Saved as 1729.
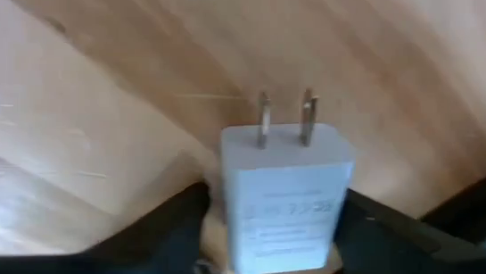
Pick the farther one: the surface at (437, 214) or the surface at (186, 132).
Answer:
As for the surface at (437, 214) and the surface at (186, 132), the farther away is the surface at (437, 214).
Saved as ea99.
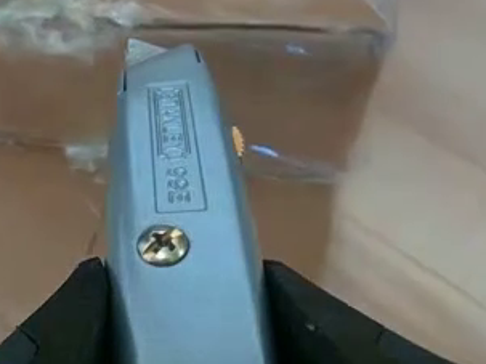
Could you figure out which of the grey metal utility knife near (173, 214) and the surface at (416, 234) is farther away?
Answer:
Between the grey metal utility knife near (173, 214) and the surface at (416, 234), the one lying at greater depth is the surface at (416, 234).
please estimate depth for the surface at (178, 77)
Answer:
The surface at (178, 77) sits 0.120 meters from the camera.
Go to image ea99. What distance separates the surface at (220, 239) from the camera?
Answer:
In camera coordinates, the surface at (220, 239) has a depth of 0.092 meters.
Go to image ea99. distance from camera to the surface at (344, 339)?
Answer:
The surface at (344, 339) appears at a camera distance of 0.074 meters.
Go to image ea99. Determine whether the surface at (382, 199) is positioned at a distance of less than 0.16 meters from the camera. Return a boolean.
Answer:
False
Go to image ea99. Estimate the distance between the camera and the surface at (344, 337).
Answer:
Relative to the camera, the surface at (344, 337) sits at a depth of 0.075 meters.
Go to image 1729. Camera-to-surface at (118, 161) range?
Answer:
Looking through the camera, the surface at (118, 161) is about 0.089 meters away.
